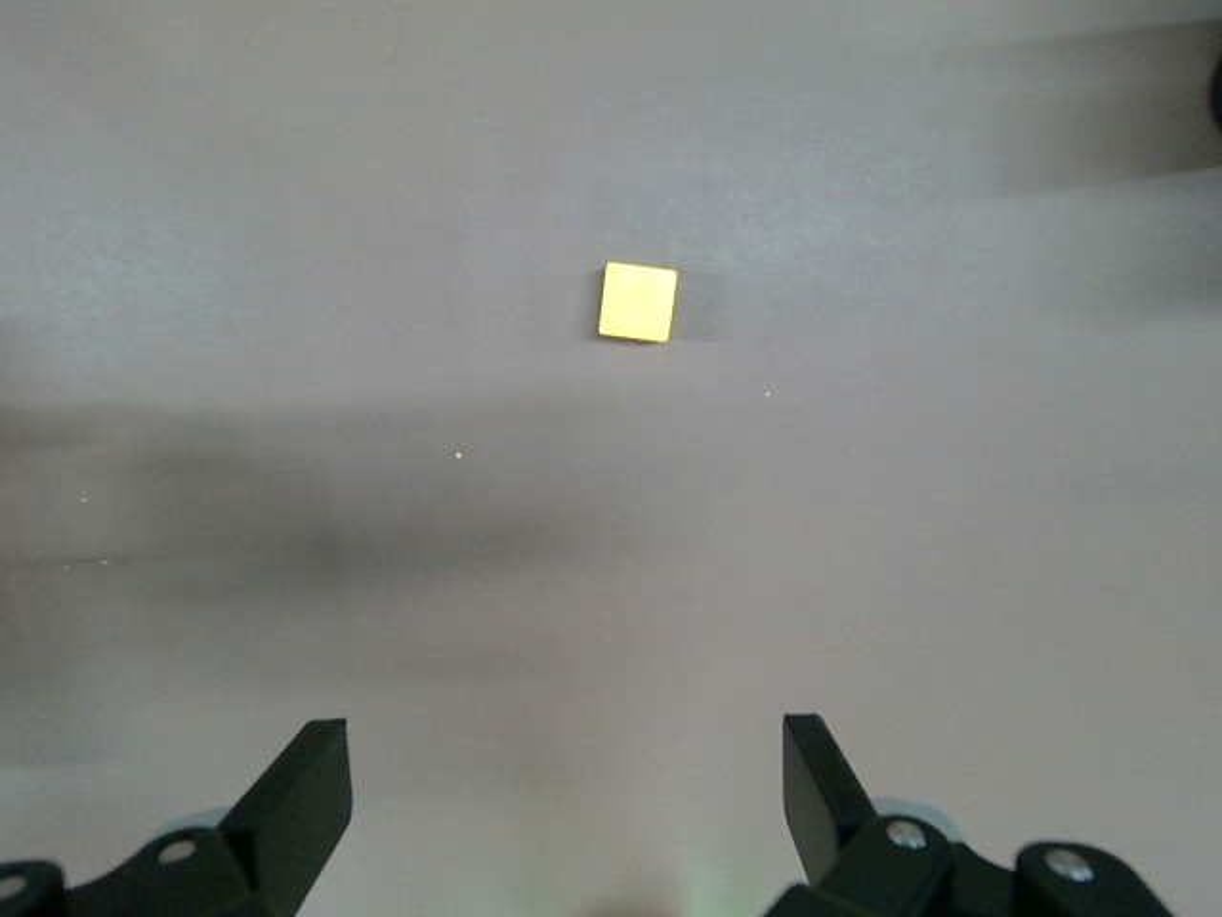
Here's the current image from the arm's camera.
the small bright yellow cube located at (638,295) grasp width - 2.0 inches
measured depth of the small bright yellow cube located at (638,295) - 20.4 inches
